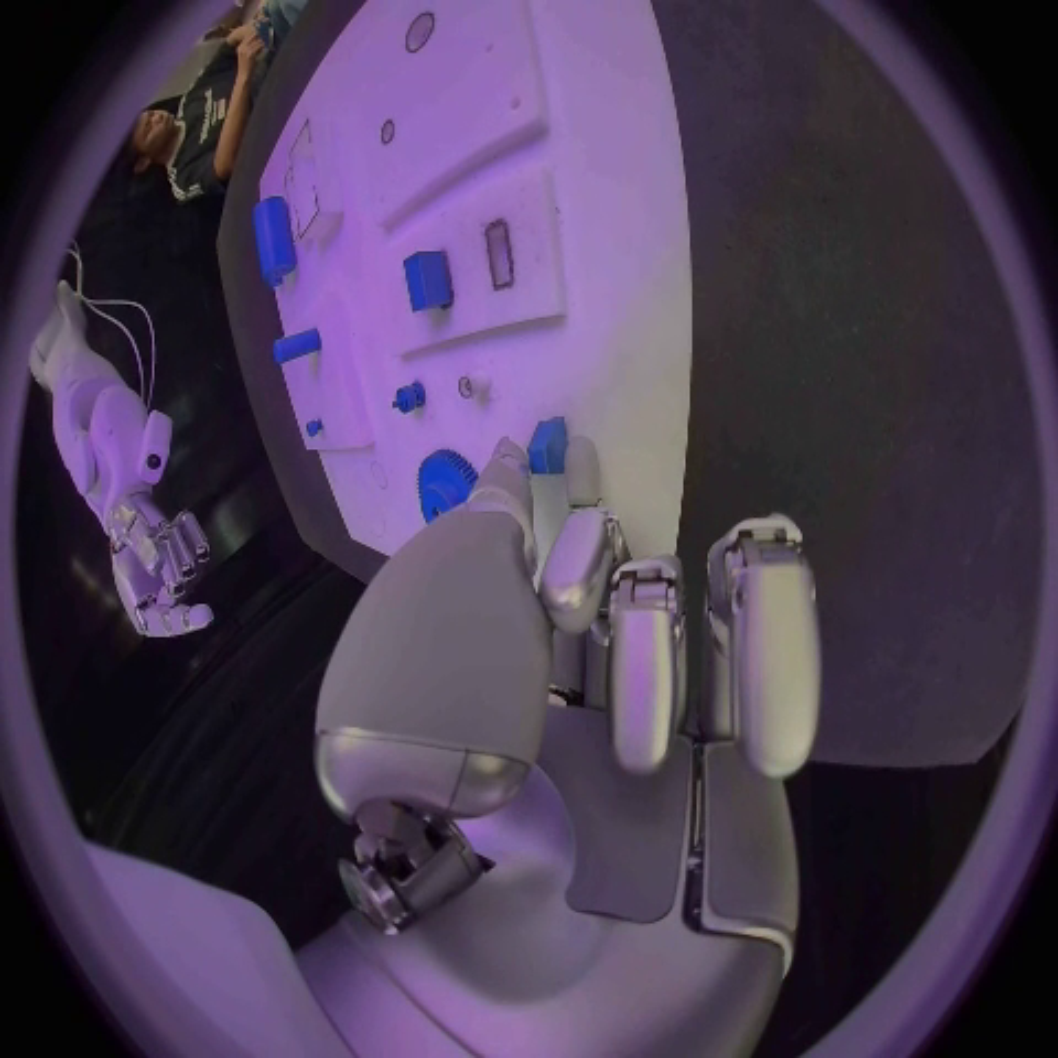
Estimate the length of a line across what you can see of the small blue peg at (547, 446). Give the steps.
Real span ≈ 2.4 cm
Endpoints: (547, 419), (547, 472)
Apparent span = 472 - 419 = 53 px
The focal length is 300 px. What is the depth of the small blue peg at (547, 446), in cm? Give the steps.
Depth = focal length * real span / apparent span = 300 * 2.4 / 53 = 13.6 cm
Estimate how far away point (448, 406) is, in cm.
17.7
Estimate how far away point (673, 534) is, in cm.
14.8
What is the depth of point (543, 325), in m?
0.129
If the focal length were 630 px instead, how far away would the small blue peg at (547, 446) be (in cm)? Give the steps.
Depth = focal length * real span / apparent span = 630 * 2.4 / 53 = 28.5 cm
